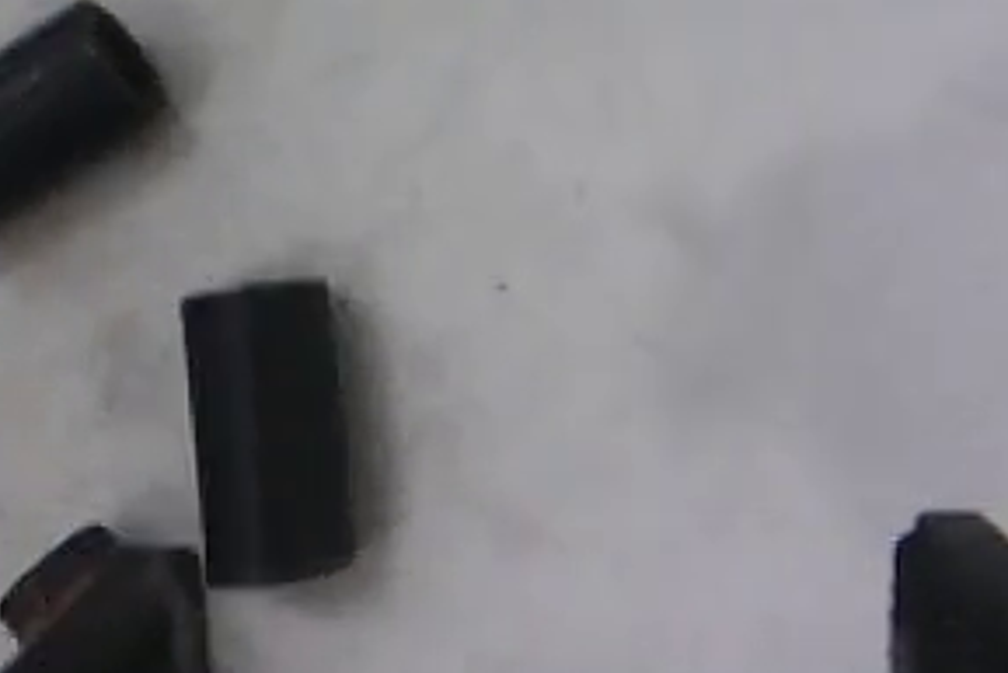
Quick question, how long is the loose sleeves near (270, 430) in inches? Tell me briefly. Estimated 1.3in.
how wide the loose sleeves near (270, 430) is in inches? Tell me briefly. The loose sleeves near (270, 430): about 0.7in.
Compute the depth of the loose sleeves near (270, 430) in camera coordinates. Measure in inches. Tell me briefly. Maybe 7.6in.
